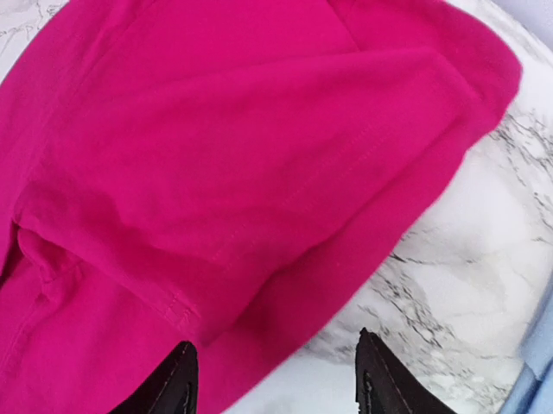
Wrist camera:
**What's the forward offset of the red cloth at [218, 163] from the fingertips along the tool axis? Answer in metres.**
0.054 metres

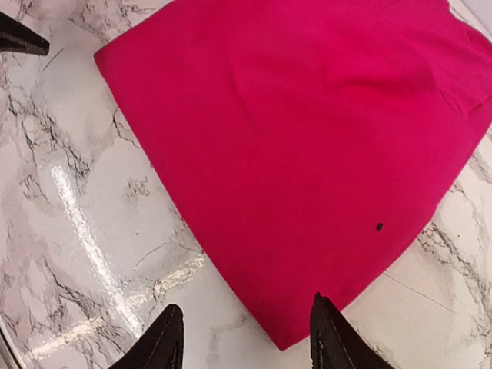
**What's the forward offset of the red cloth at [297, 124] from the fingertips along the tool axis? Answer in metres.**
0.093 metres

